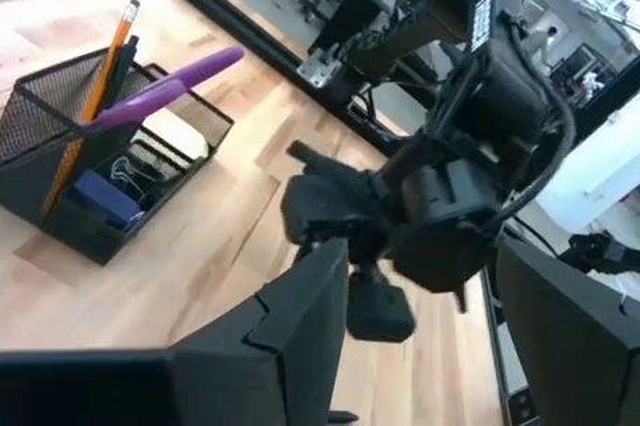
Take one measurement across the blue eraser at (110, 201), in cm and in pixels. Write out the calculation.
True size ~ 4.7 cm
Endpoints: (78, 177), (133, 218)
Size in pixels = sqrt((133 - 78)**2 + (218 - 177)**2) = 69 px
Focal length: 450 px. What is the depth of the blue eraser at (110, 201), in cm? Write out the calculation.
Distance = focal length * true size / size in pixels = 450 * 4.7 / 69 = 30.7 cm
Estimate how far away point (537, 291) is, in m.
0.084
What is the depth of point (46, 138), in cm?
29.2
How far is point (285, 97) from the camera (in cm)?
69.6
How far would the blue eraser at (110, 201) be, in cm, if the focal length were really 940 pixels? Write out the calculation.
Distance = focal length * true size / size in pixels = 940 * 4.7 / 69 = 64.0 cm
